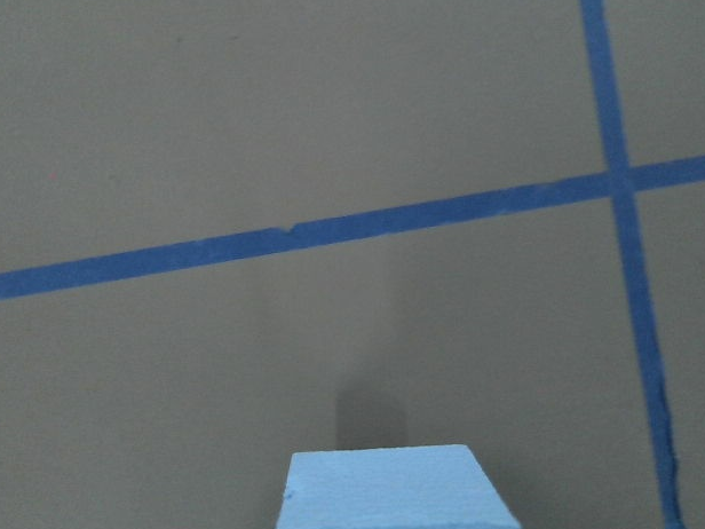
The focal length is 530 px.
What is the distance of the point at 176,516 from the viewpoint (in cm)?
20.1

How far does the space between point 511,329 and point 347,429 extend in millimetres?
74

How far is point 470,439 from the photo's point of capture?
20.5cm

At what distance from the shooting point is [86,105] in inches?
7.98

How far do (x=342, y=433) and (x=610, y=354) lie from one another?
0.358 feet

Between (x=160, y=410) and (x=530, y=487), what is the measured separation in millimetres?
145

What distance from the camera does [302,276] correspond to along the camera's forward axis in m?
0.205

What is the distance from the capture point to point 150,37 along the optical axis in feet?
0.671

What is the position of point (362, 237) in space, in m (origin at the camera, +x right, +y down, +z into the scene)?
(0.004, -0.010, 0.206)

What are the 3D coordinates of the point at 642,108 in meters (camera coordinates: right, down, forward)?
(0.116, -0.062, 0.211)

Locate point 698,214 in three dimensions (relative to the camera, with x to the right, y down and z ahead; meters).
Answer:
(0.138, -0.020, 0.210)

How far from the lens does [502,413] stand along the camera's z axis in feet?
0.676

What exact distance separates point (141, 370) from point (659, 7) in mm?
250

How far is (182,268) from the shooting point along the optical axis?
0.203 meters

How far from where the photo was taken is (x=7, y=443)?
198mm

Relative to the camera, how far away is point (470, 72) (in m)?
0.210

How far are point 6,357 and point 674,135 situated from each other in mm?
273

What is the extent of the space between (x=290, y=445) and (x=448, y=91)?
15.1 cm
